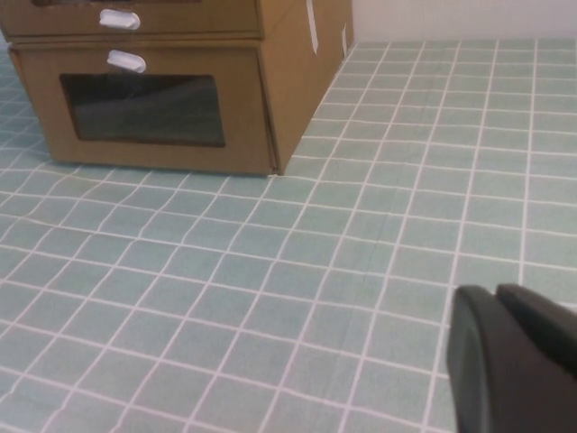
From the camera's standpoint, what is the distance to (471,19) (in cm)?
75.6

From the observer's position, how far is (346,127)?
631 millimetres

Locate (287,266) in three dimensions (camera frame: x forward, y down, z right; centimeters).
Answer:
(46.4, 3.7, 0.5)

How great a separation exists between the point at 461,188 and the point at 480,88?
0.203 metres

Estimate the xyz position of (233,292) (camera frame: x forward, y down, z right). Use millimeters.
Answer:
(449, 58, -40)

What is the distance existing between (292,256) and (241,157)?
0.145m

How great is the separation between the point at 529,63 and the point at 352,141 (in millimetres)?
267

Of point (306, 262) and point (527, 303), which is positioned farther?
point (306, 262)

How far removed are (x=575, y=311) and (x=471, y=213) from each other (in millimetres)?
125

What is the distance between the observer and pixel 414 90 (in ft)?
2.222

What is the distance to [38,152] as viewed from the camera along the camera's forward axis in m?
0.693

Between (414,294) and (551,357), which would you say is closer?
(551,357)

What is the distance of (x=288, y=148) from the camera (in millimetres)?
583

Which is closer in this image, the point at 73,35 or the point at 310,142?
the point at 73,35

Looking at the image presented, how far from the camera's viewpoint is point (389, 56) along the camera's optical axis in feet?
2.507

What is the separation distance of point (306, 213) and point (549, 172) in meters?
0.229

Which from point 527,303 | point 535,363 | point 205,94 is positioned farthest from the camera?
point 205,94

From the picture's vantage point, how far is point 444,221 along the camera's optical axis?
1.577 ft

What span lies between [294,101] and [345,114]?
0.095 m

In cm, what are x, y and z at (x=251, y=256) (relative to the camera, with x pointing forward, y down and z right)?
(48.1, 3.0, -2.6)

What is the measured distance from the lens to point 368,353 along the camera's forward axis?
38.4 centimetres

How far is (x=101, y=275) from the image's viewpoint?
490 mm

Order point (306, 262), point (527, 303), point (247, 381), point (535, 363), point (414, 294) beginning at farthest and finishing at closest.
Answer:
point (306, 262), point (414, 294), point (247, 381), point (527, 303), point (535, 363)
